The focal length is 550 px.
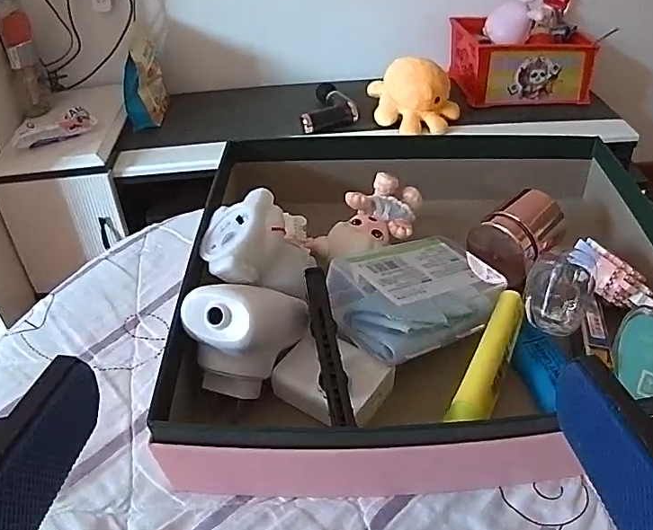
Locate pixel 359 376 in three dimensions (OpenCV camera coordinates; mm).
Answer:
(16, 55, 268)

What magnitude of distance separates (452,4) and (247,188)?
44.30 inches

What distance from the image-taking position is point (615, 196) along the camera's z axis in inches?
14.00

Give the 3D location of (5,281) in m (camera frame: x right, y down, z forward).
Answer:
(-0.729, 0.056, 1.116)

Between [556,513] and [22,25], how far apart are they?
1.366m

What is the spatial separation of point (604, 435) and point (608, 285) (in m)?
0.232

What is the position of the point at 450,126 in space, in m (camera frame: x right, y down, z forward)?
(0.273, -0.302, 1.170)

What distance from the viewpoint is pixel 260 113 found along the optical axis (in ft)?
4.069

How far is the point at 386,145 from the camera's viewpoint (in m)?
0.387

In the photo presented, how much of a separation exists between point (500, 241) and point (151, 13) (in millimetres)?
1196

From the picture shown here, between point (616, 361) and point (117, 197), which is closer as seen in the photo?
point (616, 361)

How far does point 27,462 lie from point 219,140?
1124mm

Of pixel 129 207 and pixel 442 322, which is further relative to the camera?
pixel 129 207

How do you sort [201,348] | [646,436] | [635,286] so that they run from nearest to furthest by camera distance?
1. [646,436]
2. [201,348]
3. [635,286]

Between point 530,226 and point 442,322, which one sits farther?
point 530,226

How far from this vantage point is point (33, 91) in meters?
1.169

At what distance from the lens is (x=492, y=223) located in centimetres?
32.2

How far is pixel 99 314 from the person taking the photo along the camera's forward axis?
0.334m

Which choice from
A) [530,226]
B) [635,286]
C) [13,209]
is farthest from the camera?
[13,209]

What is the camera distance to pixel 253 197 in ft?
0.992

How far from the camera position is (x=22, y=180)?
1.035 metres

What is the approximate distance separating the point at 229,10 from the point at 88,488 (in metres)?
1.233

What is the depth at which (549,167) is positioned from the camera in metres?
0.394
